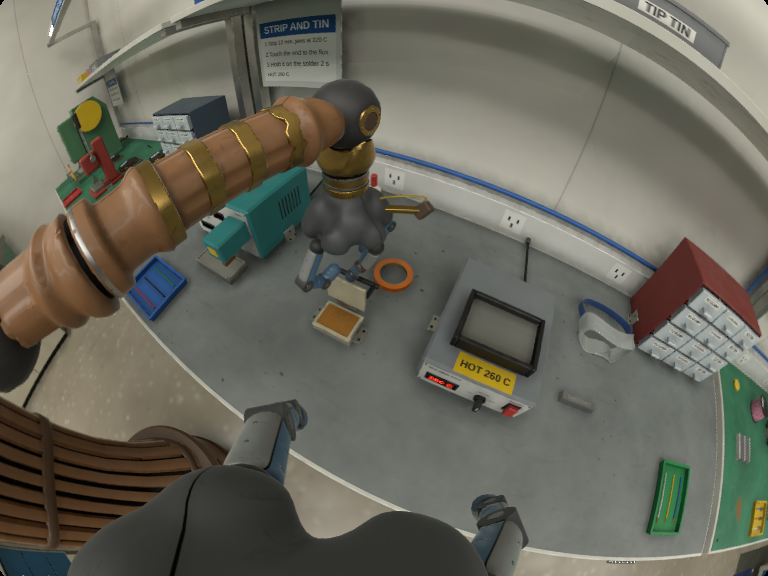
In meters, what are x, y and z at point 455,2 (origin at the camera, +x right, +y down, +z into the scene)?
(0.157, -0.629, 0.395)

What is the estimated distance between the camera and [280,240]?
651mm

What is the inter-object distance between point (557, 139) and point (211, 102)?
1063 millimetres

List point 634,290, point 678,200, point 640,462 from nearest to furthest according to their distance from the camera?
point 640,462
point 678,200
point 634,290

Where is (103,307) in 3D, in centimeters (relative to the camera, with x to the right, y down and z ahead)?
(-18.4, 1.3, 12.4)

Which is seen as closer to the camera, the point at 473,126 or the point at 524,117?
the point at 524,117

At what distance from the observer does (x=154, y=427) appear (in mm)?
786

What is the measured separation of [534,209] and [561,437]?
1.828ft

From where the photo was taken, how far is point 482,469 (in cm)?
38.9

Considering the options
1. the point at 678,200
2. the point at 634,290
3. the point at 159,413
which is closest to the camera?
the point at 678,200

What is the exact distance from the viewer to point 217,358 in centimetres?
48.1

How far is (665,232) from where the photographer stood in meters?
0.504

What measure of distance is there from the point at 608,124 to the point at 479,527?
2.464ft

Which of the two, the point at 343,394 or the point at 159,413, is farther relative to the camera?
the point at 159,413

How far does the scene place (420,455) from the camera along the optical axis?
40.5 centimetres

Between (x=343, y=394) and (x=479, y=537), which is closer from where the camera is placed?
(x=479, y=537)

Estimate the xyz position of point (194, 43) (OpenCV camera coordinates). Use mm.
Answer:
(-777, -1003, 685)

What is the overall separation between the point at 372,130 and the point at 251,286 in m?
0.450

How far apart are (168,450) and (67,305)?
987mm

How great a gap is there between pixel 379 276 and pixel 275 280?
228 millimetres

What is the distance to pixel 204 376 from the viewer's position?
1.495 feet

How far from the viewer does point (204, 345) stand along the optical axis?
19.43 inches

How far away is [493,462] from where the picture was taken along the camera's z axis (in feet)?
1.296
